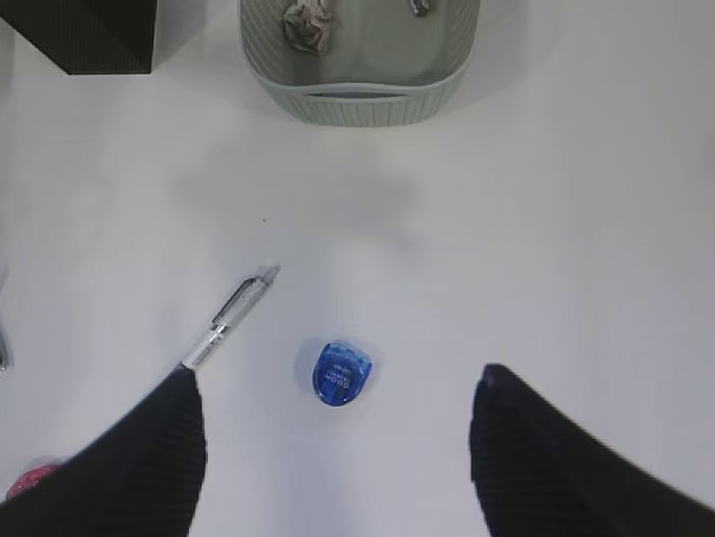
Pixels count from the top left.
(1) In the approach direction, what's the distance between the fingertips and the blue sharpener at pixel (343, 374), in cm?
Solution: It's 23.2 centimeters.
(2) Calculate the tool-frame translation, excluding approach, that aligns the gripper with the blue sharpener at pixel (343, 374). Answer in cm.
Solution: Shift 1.1 centimeters right and 16.3 centimeters down.
